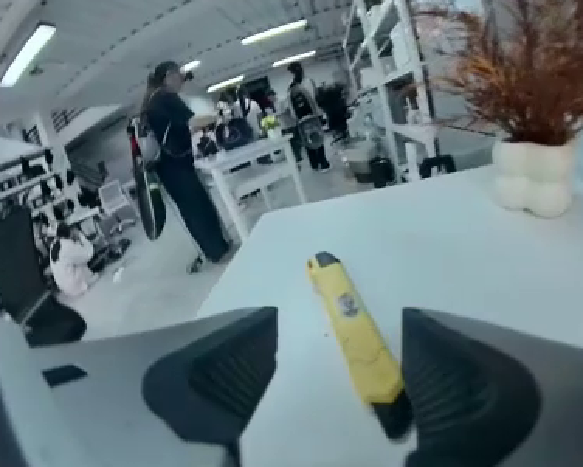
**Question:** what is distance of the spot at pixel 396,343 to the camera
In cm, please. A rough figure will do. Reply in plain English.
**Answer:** Close to 15 cm.

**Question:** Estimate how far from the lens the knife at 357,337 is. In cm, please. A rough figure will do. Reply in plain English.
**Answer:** Roughly 15 cm.

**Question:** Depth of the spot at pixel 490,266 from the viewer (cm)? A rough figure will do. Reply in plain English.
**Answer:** Maybe 16 cm.

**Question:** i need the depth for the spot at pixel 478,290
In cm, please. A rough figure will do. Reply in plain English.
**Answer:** It's 15 cm away.

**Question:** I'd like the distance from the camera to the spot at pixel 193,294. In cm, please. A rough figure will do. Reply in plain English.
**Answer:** 169 cm or so.

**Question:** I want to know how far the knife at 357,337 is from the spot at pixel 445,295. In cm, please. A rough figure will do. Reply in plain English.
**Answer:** roughly 8 cm

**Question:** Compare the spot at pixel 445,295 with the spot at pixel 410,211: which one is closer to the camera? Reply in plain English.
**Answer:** The spot at pixel 445,295 sits closer.

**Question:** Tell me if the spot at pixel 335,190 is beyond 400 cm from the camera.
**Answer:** no

